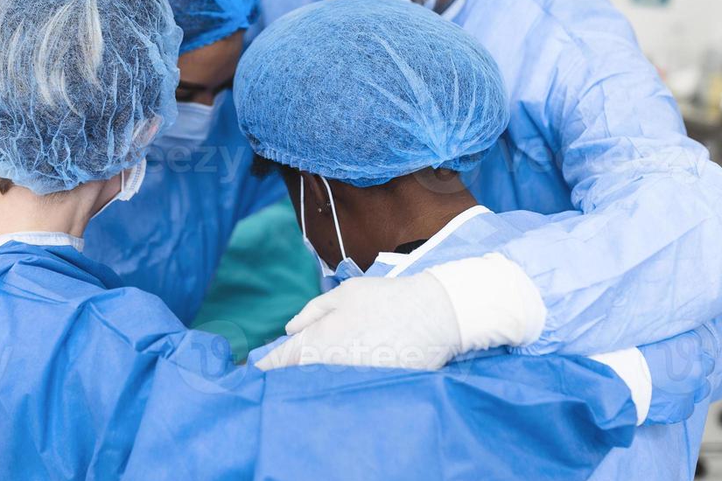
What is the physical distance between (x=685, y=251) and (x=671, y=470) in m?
0.25

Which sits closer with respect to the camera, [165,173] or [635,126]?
[635,126]

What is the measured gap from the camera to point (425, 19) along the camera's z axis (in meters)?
1.14

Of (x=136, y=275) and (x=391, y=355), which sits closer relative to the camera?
(x=391, y=355)

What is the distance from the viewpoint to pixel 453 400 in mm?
955

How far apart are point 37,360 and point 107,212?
2.16 ft

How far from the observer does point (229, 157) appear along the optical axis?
1.79 meters

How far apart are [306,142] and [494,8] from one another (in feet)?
1.86

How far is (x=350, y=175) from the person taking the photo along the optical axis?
1.13m

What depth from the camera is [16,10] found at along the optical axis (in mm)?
995

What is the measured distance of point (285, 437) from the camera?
927mm

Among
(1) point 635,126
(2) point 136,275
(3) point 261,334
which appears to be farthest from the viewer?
(3) point 261,334

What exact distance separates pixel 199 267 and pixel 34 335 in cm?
80

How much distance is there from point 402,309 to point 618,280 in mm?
242

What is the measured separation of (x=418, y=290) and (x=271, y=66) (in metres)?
0.31

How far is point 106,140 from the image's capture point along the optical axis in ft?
3.50

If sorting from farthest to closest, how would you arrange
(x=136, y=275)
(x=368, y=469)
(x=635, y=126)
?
(x=136, y=275), (x=635, y=126), (x=368, y=469)

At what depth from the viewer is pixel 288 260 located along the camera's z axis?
2297mm

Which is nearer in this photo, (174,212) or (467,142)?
(467,142)

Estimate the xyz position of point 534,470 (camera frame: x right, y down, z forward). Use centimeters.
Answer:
(16, 22, 99)

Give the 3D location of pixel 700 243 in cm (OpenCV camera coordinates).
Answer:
(37, 0, 113)

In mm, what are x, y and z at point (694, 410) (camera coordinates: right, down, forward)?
(374, 190, 1187)

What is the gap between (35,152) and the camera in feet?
3.39
